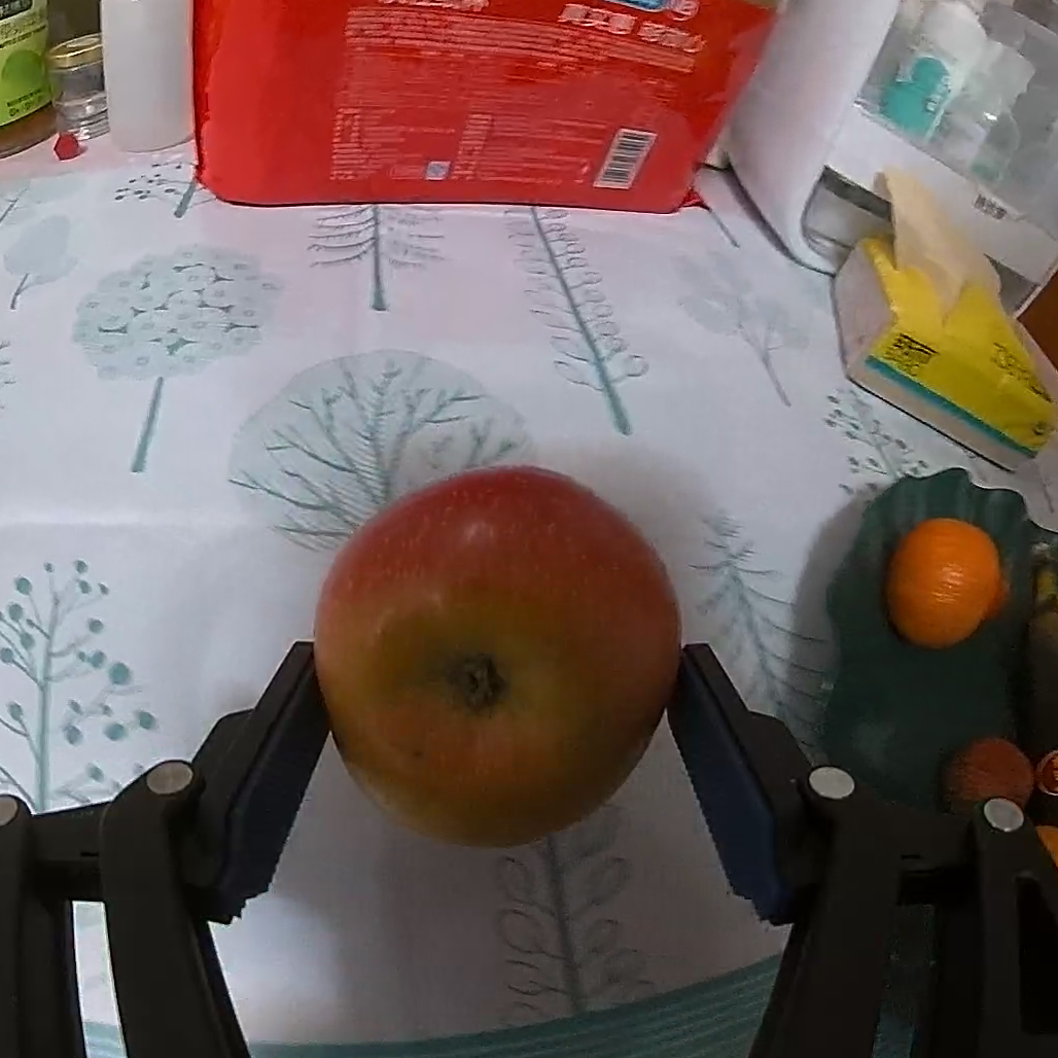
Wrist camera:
Q1. If a pointer moved straight across the picture from right to left, would it pass the red apple before the yellow tissue pack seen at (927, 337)?
a. yes
b. no
A1. b

Q2. If a tool must reach the red apple from the side not facing the yellow tissue pack, is that left or right, from the camera's view?
a. left
b. right
A2. a

Q3. If a torch held at the camera lights two identical objects, which ends up lit more strongly, the red apple or the yellow tissue pack?
a. the red apple
b. the yellow tissue pack
A3. a

Q4. Cropping slivers off the image's lower edge, which object is lost sooner, the yellow tissue pack or the red apple?
a. the red apple
b. the yellow tissue pack
A4. a

